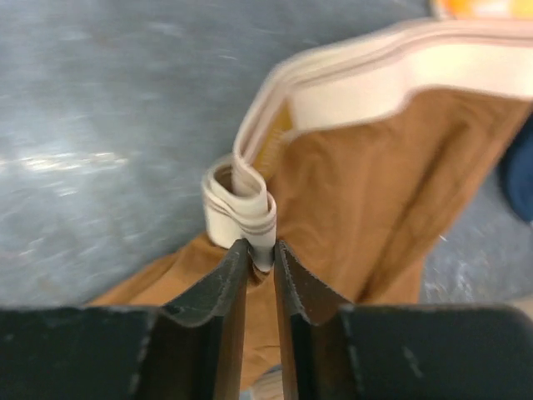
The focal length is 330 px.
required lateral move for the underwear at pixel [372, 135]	right
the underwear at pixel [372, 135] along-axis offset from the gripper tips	6.9 cm
